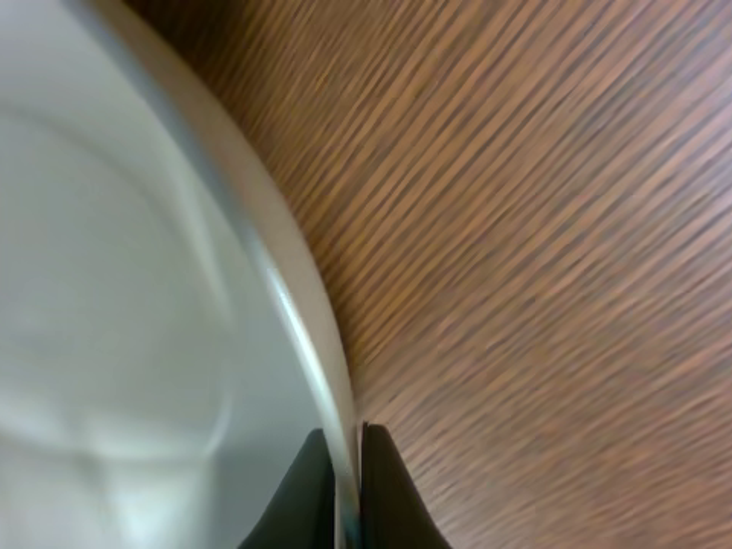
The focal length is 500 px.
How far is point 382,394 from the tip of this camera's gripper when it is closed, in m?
0.024

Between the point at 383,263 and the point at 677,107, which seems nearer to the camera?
the point at 677,107

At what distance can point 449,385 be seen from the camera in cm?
11.1

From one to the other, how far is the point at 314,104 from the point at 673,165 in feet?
0.209

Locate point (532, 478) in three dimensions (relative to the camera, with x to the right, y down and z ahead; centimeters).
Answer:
(3.8, 4.7, 11.6)

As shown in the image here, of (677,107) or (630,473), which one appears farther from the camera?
(630,473)

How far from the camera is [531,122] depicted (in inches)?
3.47

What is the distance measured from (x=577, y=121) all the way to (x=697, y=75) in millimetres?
18

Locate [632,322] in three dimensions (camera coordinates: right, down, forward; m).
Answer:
(0.051, 0.009, 0.098)

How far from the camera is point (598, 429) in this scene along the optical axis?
10.8 centimetres

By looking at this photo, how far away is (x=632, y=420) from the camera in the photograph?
4.16 inches

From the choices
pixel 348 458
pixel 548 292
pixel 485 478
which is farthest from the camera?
pixel 485 478

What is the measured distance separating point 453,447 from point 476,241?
5.1 cm

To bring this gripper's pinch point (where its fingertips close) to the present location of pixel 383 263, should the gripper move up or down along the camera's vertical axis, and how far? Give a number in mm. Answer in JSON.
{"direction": "up", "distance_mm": 37}

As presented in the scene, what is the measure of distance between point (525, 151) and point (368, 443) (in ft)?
0.190

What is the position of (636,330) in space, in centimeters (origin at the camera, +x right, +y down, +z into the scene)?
(5.2, 1.1, 9.8)

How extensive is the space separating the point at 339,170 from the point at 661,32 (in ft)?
0.188

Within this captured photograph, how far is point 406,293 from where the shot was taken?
105 millimetres

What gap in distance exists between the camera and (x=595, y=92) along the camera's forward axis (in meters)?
0.085

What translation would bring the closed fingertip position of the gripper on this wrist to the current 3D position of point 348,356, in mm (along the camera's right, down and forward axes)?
(2, -16, 19)

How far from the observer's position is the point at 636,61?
8.2 cm

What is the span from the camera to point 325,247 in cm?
10.5

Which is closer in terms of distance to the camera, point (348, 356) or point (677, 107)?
point (677, 107)

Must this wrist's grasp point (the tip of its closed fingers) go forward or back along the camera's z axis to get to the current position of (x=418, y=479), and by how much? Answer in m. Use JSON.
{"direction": "forward", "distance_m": 0.029}

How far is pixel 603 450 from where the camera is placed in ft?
0.360

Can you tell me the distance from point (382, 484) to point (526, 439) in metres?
0.054

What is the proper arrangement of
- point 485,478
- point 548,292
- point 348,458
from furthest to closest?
point 485,478 > point 548,292 > point 348,458
